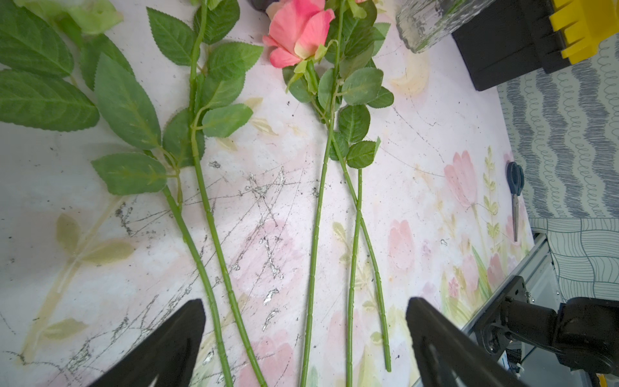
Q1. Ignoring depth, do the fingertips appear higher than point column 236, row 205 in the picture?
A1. no

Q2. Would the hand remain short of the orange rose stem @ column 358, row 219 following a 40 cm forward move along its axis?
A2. no

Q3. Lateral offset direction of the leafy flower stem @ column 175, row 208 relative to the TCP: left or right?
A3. left

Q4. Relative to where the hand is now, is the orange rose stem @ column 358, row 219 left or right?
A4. right

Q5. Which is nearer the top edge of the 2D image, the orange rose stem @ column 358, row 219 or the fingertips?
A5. the orange rose stem @ column 358, row 219

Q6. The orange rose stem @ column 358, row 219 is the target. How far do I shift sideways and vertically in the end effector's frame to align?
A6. right 6.4 cm and down 6.3 cm

